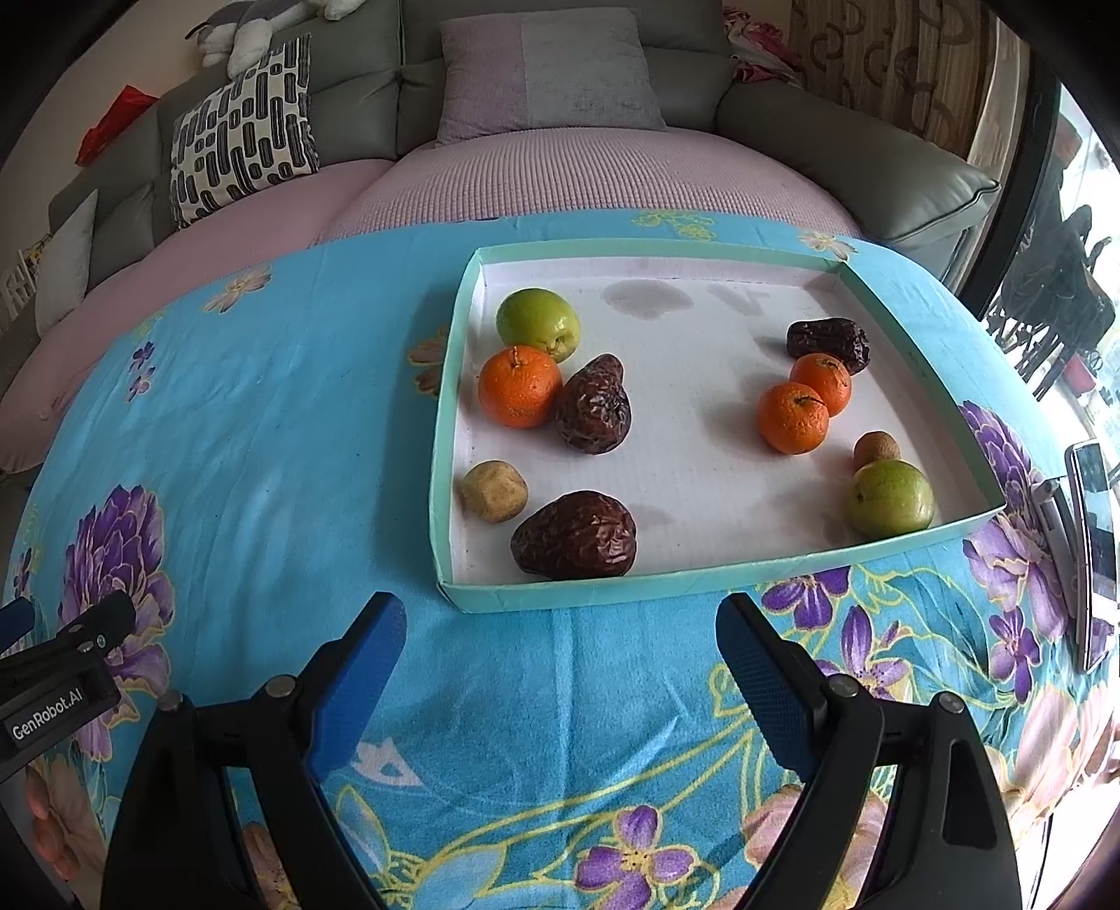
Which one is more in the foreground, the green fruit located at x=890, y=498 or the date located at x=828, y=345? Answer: The green fruit.
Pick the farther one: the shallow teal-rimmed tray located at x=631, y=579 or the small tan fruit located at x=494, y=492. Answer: The small tan fruit.
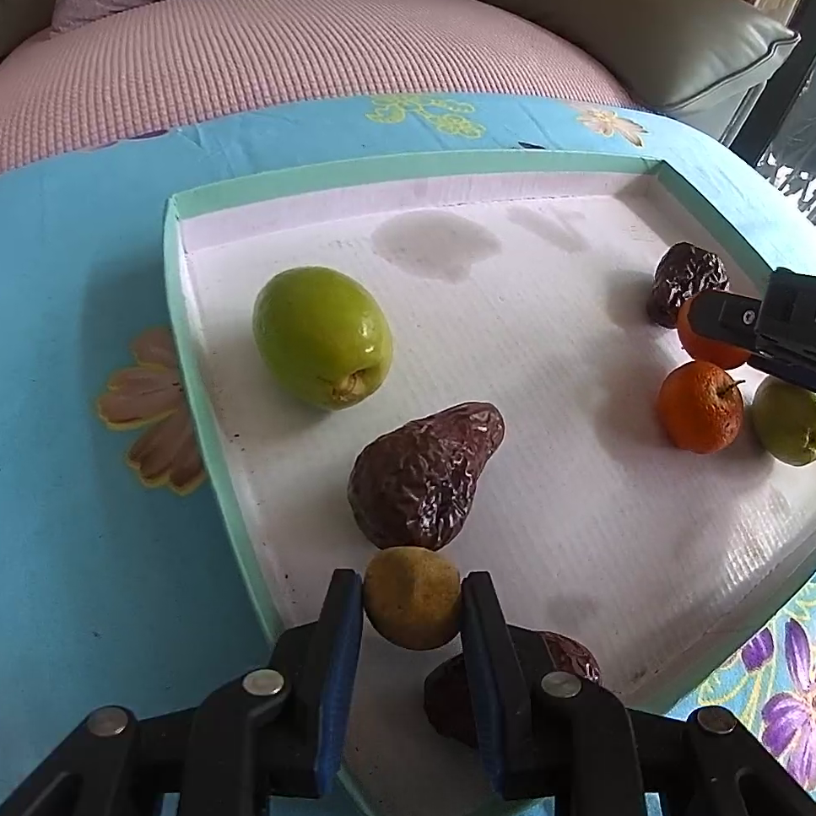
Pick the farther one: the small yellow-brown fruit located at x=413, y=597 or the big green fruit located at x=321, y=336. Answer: The big green fruit.
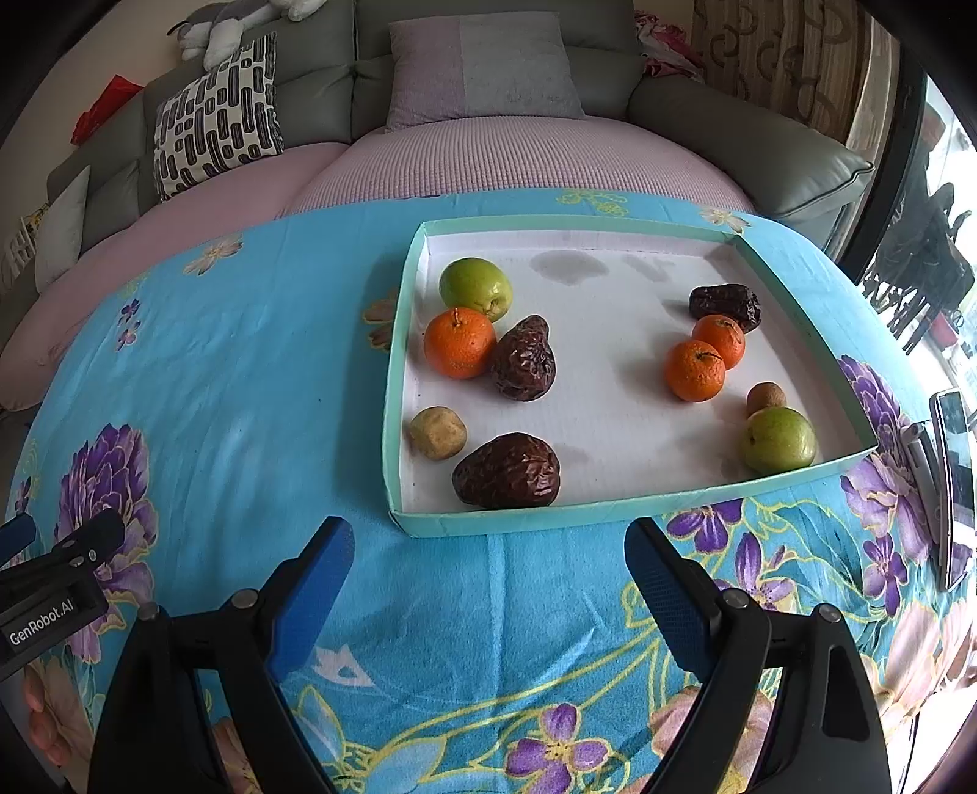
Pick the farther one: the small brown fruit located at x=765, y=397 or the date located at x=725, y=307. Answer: The date.
